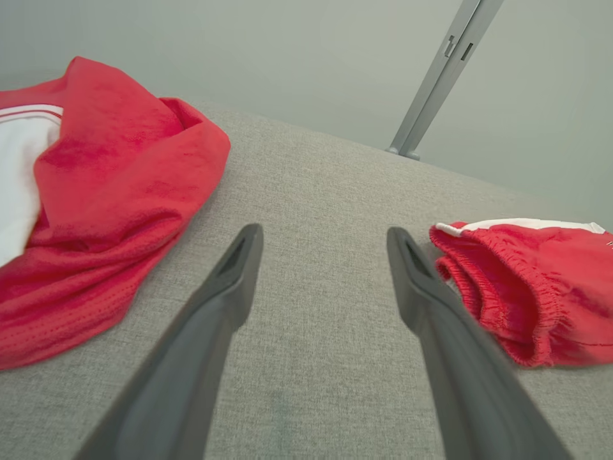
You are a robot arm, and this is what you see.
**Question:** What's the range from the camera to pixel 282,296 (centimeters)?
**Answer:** ~19.8 cm

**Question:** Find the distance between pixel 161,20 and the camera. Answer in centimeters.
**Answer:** ~45.3 cm

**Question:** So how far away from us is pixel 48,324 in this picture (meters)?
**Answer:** ~0.140 m

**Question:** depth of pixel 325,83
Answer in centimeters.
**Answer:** ~56.4 cm

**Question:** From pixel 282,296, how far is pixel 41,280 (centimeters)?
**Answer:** ~12.5 cm

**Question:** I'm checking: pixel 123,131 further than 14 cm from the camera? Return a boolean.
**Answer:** true

